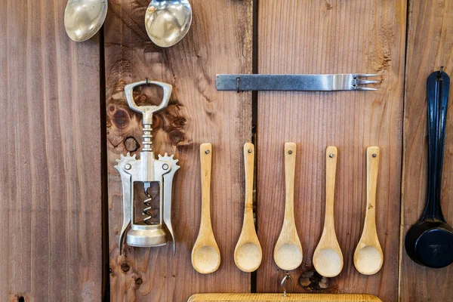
- Report the point-to-point distance between the wooden spoon handle seen at (371, 188) and the corkscrew handle ring seen at (148, 108).
A. 5.4 inches
B. 18.2 inches
C. 9.9 inches
- C.
- Let's figure out how wide the corkscrew handle ring is.
A. 0.9 inches
B. 3.7 inches
C. 1.8 inches
D. 7.6 inches
- C.
- What's the real length of the black utensil handle seen at (436, 140), longest dimension?
A. 9.0 inches
B. 6.2 inches
- B.
- Report the longest visible dimension of the metal utensil seen at (145, 183).
A. 3.2 inches
B. 6.9 inches
C. 4.7 inches
- B.
- Before I go further, how long is the wooden spoon handle seen at (371, 188)?
A. 0.9 inches
B. 0.5 inches
C. 3.5 inches
D. 1.8 inches
- C.
